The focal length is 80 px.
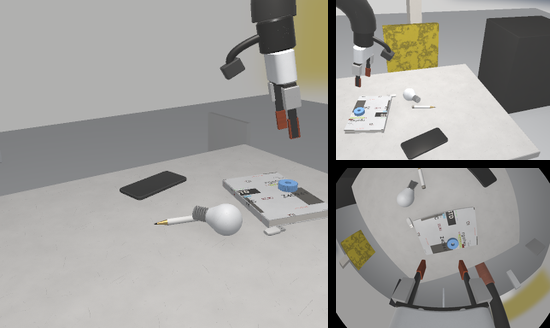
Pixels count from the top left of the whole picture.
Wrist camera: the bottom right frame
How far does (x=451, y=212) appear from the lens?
8.33 inches

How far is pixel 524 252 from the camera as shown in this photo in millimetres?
1270

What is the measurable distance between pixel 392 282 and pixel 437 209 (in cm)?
259.9

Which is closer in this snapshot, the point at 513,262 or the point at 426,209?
the point at 426,209

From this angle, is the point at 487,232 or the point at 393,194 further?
the point at 487,232

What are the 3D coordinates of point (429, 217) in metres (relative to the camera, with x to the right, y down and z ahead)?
(-0.041, -0.092, 0.220)

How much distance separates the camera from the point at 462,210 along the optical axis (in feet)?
0.679

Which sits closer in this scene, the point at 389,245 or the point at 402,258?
the point at 389,245

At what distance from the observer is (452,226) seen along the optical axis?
9.24 inches

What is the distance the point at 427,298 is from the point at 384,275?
62.95 inches

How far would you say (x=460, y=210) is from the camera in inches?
8.17

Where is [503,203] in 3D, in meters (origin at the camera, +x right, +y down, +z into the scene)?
(0.223, -0.166, 0.191)

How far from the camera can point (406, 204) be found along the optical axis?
0.172m

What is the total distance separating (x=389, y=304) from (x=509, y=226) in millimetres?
2075

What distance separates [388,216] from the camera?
225 millimetres

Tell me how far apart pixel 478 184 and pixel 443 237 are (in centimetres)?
21.8

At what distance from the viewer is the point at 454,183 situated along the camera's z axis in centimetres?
17.6
